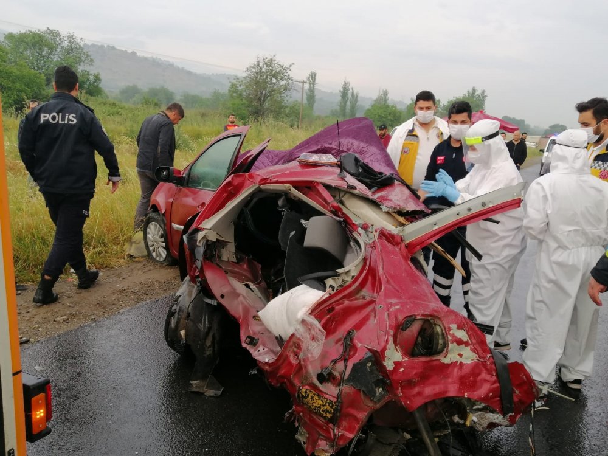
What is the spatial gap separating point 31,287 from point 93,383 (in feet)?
7.22

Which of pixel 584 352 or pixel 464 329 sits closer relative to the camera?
pixel 464 329

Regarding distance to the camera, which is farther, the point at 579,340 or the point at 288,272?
the point at 579,340

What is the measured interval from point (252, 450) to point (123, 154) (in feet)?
41.8

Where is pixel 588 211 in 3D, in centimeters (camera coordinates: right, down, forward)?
(202, -11, 319)

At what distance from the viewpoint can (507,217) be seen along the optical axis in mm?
3639

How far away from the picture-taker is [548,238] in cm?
330

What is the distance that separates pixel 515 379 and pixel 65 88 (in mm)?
4592

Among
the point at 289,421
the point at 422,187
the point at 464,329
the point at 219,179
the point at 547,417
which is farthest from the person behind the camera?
the point at 219,179

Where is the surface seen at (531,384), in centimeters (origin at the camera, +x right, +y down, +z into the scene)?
(105, 73, 209)

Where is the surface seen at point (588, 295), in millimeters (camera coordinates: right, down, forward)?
(2075, 490, 3287)

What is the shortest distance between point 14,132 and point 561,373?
1648 cm

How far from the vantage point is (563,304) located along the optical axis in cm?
326

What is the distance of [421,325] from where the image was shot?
205cm

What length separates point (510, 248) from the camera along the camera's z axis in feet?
12.0

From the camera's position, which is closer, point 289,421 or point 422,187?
point 289,421

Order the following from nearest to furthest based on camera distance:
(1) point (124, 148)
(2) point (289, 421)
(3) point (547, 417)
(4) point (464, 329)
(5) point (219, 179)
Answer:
(4) point (464, 329) → (2) point (289, 421) → (3) point (547, 417) → (5) point (219, 179) → (1) point (124, 148)

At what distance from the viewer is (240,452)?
8.55ft

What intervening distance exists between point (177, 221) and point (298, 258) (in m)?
2.47

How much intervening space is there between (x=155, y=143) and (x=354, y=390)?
18.1ft

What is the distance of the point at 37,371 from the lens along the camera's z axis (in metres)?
3.32

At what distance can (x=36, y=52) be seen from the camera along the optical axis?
52.3 meters

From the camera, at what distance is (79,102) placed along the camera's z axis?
4.54 meters
